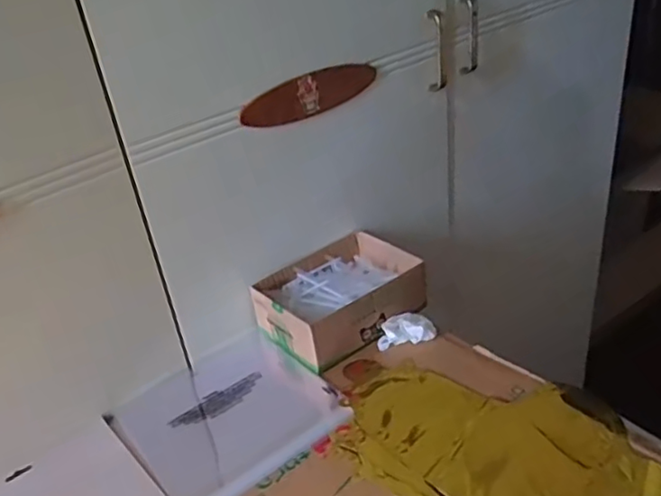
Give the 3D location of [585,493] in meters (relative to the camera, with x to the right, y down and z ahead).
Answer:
(0.221, 0.213, 0.544)

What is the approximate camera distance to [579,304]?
4.880ft

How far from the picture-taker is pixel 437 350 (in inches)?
28.78

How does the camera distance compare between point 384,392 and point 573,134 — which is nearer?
point 384,392

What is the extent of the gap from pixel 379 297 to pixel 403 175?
28.5cm

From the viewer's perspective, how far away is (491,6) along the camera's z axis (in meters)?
1.395

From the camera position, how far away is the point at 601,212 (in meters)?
1.363

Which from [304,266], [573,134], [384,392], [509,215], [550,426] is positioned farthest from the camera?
[509,215]

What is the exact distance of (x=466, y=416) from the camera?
63.0 centimetres

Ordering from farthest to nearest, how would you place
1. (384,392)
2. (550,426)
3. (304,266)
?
(304,266) > (384,392) > (550,426)

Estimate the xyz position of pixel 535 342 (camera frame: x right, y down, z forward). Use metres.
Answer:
(0.509, 0.235, 1.559)

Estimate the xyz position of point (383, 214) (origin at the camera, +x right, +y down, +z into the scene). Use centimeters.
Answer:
(8.5, -5.4, 100.1)

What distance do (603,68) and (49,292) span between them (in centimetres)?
107.2

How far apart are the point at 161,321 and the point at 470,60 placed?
54.4 centimetres

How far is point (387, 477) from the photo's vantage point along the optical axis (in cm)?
58.5

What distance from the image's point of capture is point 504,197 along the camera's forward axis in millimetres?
1452

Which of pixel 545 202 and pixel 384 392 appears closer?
pixel 384 392

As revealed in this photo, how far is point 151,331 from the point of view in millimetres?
744

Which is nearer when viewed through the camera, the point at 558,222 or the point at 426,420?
the point at 426,420

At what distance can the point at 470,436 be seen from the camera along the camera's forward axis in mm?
604

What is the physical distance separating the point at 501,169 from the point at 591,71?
28.4 centimetres

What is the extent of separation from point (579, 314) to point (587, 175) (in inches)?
13.94

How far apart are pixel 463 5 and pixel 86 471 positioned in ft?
2.354
